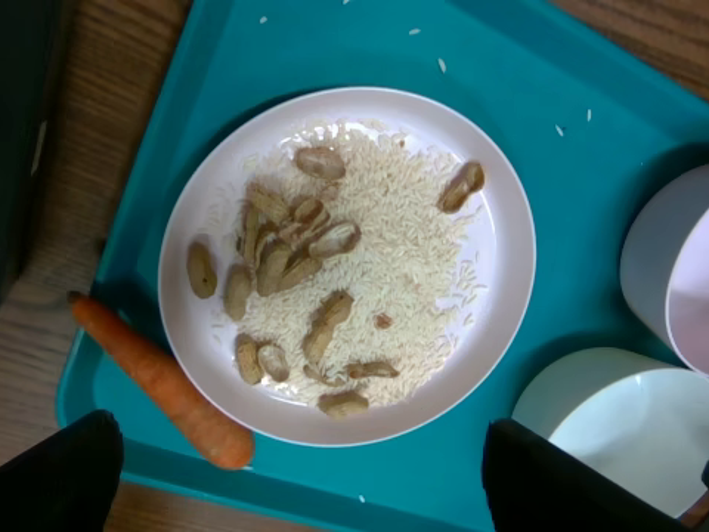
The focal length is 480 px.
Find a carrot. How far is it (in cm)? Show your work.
Position in the image: (219, 436)
Edges: (70, 294), (247, 464)
Apparent size = √((247 - 70)² + (464 - 294)²) = 245 px
Actual size ≈ 12.4 cm
Depth = focal length · actual size / apparent size = 480 · 12.4 / 245 = 24.3 cm
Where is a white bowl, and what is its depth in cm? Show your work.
Position in the image: (284, 420)
Edges: (160, 266), (533, 266)
Apparent size = 533 - 160 = 373 px
Actual size ≈ 18.3 cm
Depth = focal length · actual size / apparent size = 480 · 18.3 / 373 = 23.5 cm
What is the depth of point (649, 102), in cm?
23.5
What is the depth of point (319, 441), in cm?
26.2
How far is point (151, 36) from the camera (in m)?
0.206
